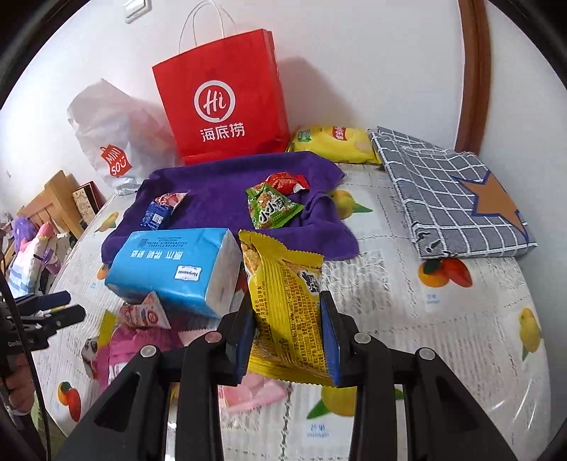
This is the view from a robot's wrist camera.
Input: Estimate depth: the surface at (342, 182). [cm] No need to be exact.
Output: I'd estimate 34 cm.
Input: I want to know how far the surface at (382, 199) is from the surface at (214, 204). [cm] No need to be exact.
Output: Close to 27 cm.
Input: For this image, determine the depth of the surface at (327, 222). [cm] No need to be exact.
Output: It's about 24 cm away.
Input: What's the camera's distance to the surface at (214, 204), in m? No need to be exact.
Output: The depth is 0.34 m.
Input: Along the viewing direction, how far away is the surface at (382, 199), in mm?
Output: It's about 310 mm away.
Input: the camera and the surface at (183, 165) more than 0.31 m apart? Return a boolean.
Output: True
